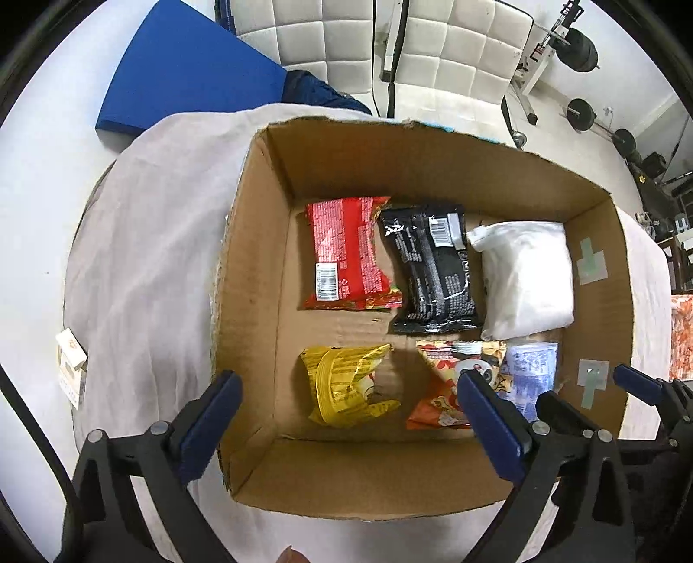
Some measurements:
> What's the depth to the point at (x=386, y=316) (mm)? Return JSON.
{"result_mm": 232}
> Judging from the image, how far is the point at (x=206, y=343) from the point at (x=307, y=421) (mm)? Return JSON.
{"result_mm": 117}
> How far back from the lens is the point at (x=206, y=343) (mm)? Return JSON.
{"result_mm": 221}
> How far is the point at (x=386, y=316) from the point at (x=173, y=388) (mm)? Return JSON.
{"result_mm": 222}
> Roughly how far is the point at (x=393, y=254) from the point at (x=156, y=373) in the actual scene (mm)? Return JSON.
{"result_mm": 265}
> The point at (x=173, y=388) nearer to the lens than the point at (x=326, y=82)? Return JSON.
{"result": true}
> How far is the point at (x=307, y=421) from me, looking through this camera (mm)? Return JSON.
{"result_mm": 215}
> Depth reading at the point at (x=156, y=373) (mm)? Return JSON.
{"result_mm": 209}
